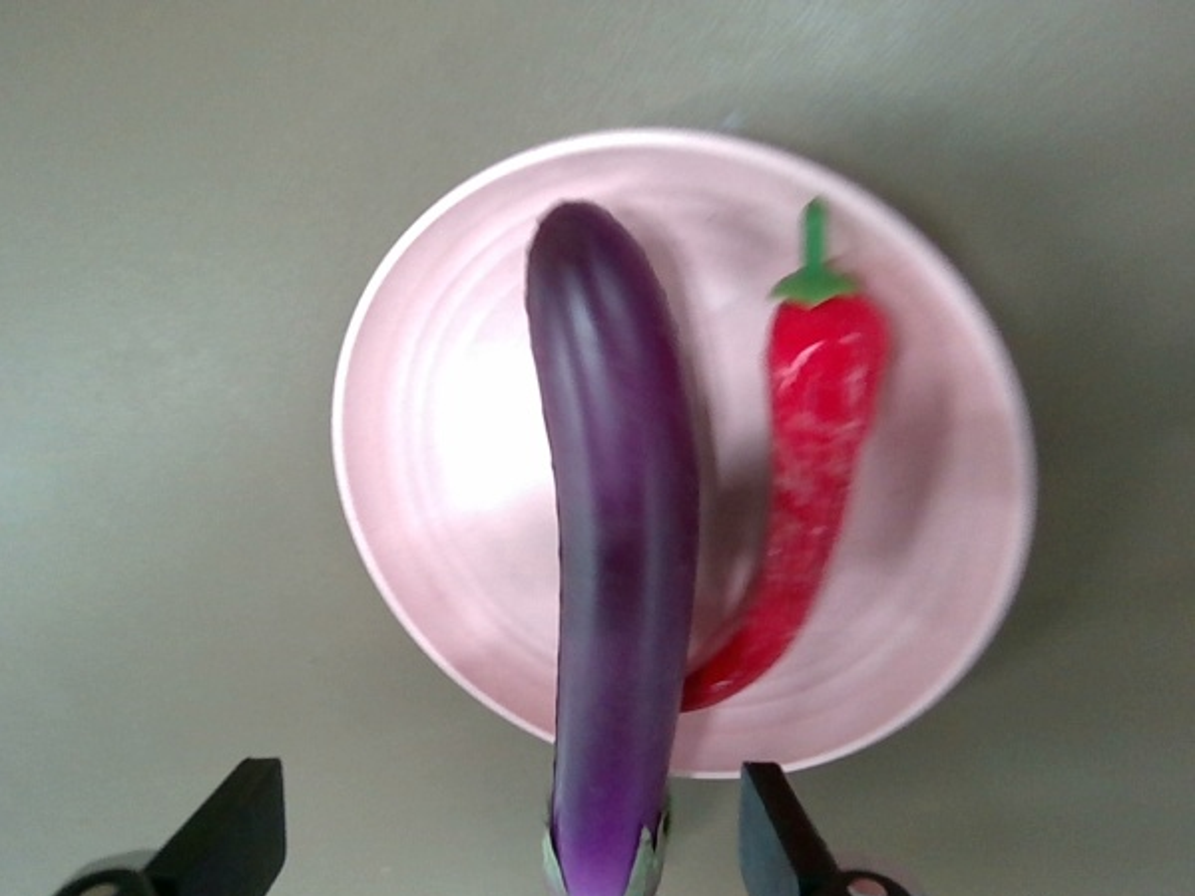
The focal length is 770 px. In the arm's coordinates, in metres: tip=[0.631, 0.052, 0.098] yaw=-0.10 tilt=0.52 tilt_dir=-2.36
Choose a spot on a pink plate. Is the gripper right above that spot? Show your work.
Pink plate: at (445, 478)
Where the gripper would land: (582, 648)
Gap right in the image ≈ -0.064 m
Gap up in the image ≈ 0.016 m
Image right, in the arm's axes = (cos(yaw), sin(yaw)) = (cos(-0.10), sin(-0.10)) = (0.995, -0.100)
Image up, in the arm's axes = (-sin(yaw), cos(yaw)) = (0.100, 0.995)
Move = gap right * image right + gap up * image up = -0.064 * (0.995, -0.100) + 0.016 * (0.100, 0.995) = (-0.062, 0.022) m
Target = tip + move = (0.631, 0.052) + (-0.062, 0.022) = (0.569, 0.074) m
Length of the move = sqrt((-0.062)^2 + 0.022^2) = 0.066 m
Lined up (within 0.02 m)? 0.066 >= 0.02, so no
